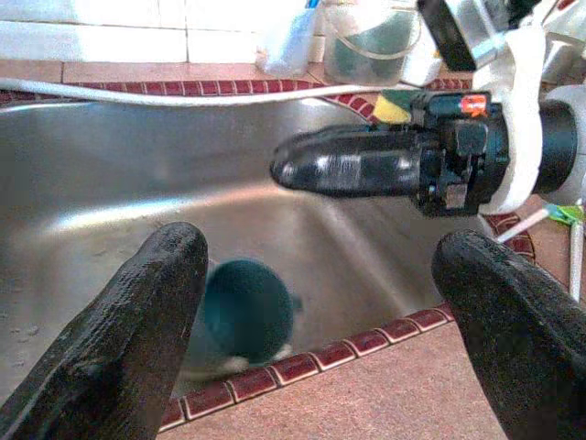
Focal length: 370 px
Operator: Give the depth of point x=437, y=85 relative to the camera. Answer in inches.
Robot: 21.2
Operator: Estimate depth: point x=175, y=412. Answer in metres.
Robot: 0.141
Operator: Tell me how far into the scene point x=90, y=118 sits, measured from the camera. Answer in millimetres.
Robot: 355
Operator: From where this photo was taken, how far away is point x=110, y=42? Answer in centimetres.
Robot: 39.9
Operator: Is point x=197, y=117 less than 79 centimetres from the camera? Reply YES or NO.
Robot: YES.
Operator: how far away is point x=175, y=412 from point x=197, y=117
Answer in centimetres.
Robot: 32.2
